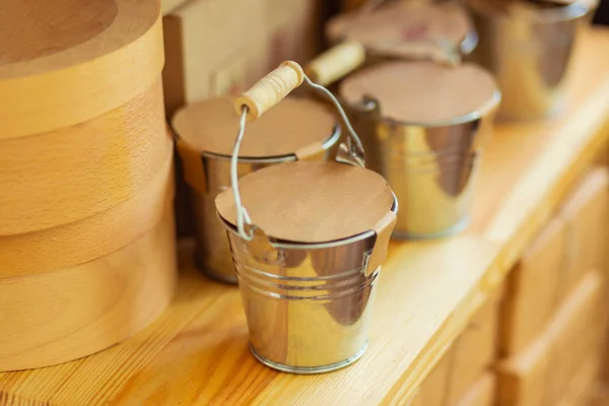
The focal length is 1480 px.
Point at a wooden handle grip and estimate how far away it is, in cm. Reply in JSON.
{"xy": [270, 89], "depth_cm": 61.9}
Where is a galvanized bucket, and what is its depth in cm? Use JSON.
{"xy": [311, 267], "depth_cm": 61.5}
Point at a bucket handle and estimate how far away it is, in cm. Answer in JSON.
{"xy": [263, 104], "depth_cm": 61.6}
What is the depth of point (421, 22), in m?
0.840
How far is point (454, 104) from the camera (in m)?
0.736
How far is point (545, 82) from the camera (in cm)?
86.3
